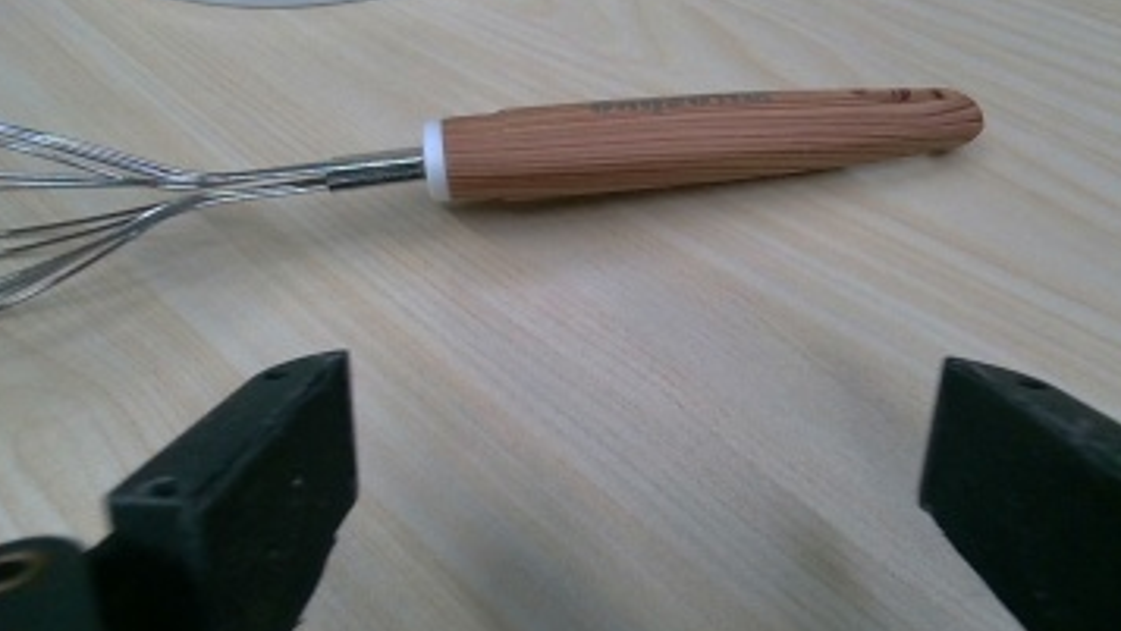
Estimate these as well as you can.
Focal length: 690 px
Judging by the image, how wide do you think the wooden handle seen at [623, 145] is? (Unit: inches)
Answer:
About 0.7 in.
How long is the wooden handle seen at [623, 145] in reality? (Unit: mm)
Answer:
It measures roughly 122 mm.
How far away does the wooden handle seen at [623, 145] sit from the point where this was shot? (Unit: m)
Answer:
The camera is 0.139 m from the wooden handle seen at [623, 145].
